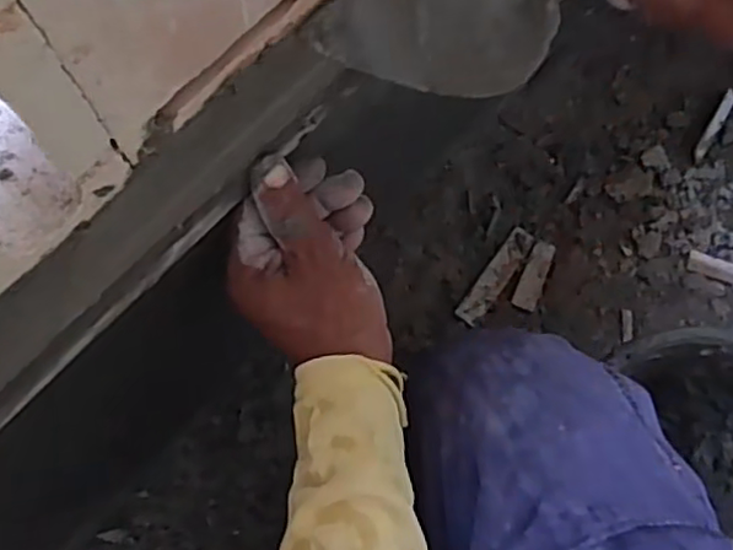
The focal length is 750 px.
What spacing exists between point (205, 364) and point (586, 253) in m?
0.40

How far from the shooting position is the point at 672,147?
31.79 inches

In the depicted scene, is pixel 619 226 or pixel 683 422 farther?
pixel 619 226

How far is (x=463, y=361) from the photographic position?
1.476 ft

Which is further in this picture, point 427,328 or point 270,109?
point 427,328

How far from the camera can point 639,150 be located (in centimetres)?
80.4

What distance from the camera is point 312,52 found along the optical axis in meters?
0.38

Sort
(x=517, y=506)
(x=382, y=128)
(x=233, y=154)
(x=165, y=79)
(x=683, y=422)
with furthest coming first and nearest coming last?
1. (x=382, y=128)
2. (x=683, y=422)
3. (x=517, y=506)
4. (x=233, y=154)
5. (x=165, y=79)

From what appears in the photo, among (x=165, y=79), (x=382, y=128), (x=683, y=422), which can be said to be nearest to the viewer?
(x=165, y=79)

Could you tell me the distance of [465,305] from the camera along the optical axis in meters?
0.76

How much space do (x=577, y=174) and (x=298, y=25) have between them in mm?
493

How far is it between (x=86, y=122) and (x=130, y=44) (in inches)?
1.42

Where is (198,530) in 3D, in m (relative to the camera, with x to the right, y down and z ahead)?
(-0.155, 0.236, 0.698)

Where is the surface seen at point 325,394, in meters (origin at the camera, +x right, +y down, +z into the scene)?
(-0.021, 0.061, 0.384)

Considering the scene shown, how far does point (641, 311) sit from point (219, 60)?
57.1 centimetres

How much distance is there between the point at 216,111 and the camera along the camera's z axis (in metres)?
0.37

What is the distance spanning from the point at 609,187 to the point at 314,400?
0.52m

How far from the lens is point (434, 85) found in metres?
0.38

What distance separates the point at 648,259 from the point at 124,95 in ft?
2.02

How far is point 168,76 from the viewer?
0.33 metres

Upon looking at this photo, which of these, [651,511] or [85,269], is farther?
[651,511]

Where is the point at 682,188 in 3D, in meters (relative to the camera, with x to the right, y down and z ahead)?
(0.335, -0.092, 0.798)

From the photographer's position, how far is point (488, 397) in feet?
1.42
